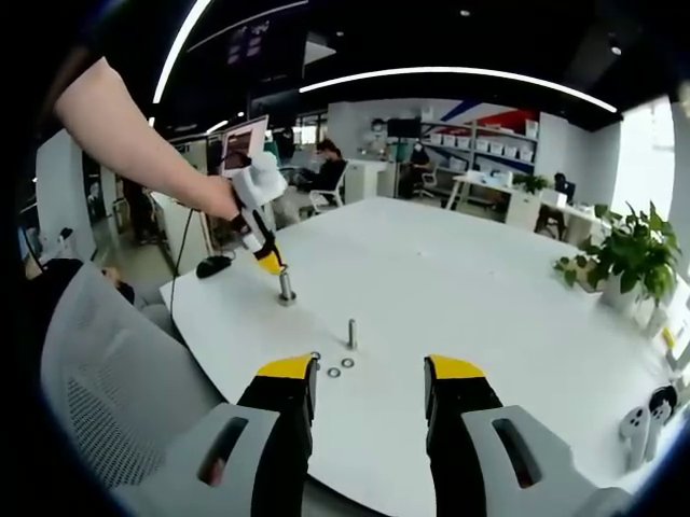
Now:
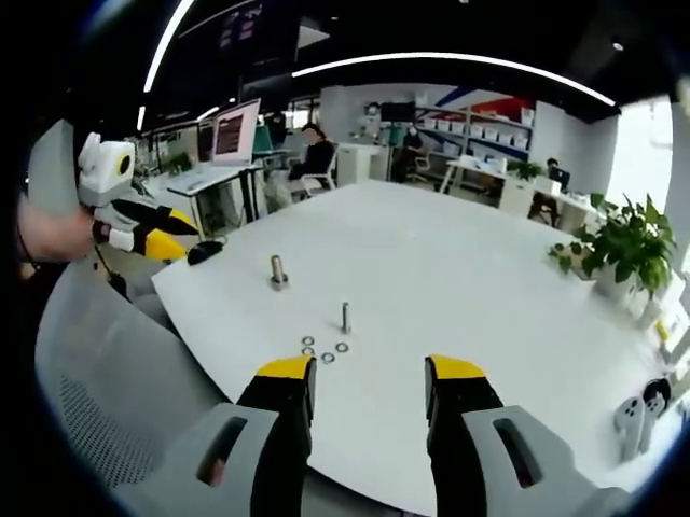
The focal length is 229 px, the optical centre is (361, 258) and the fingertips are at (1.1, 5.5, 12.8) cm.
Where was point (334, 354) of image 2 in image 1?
[340, 370]
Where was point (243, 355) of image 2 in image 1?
[248, 368]
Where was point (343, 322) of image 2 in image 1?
[349, 338]
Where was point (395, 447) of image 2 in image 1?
[395, 457]
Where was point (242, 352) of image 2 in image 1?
[247, 365]
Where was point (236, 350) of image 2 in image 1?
[242, 362]
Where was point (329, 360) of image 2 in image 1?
[334, 375]
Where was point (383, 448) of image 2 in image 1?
[383, 458]
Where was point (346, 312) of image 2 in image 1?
[352, 329]
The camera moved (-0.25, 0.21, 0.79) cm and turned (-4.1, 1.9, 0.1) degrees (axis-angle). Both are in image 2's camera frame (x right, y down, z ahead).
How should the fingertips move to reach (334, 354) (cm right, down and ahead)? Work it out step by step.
In image 1: (340, 370)
Lens distortion: small
Without the rotation = (340, 370) rotated by (4.1, -1.9, -0.1) degrees = (333, 351)
Disparity in y = 351 - 354 = -3 px, too small to triangulate
Estimated depth ~ 30.2 cm
Right of the camera ~ -3.8 cm
Down from the camera ~ 13.7 cm
Offset = (right, down, depth) - fingertips = (-3.8, 13.7, 30.2) - (1.1, 5.5, 12.8) = (-4.9, 8.2, 17.4) cm
Between the fingers? no
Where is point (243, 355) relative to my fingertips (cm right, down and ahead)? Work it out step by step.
In image 1: (248, 368)
Lens distortion: too large to triangulate
Estimated depth ~ 28.2 cm
Right of the camera ~ -17.5 cm
Down from the camera ~ 14.4 cm
Offset = (right, down, depth) - fingertips = (-17.5, 14.4, 28.2) - (1.1, 5.5, 12.8) = (-18.6, 8.9, 15.4) cm
Between the fingers? no
